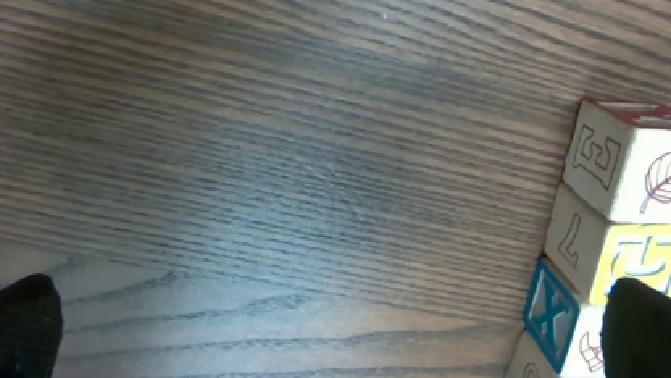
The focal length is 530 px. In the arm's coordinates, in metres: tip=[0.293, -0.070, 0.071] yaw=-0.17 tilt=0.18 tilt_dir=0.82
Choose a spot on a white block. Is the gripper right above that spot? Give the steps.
White block: pixel (647, 151)
Going straight down, the gripper lands at: (297, 147)
Offset right in the image ~ 0.100 m
Offset up in the image ~ 0.008 m
Image right, in the arm's axes = (cos(yaw), sin(yaw)) = (cos(-0.17), sin(-0.17)) = (0.986, -0.169)
Image up, in the arm's axes = (-sin(yaw), cos(yaw)) = (0.169, 0.986)
Move = offset right * image right + offset up * image up = 0.100 * (0.986, -0.169) + 0.008 * (0.169, 0.986) = (0.100, -0.009) m
Target = tip + move = (0.293, -0.070) + (0.100, -0.009) = (0.393, -0.079) m
Length of the move = sqrt(0.100**2 + (-0.009)**2) = 0.100 m
Lined up (within 0.02 m)? 0.100 >= 0.02, so no
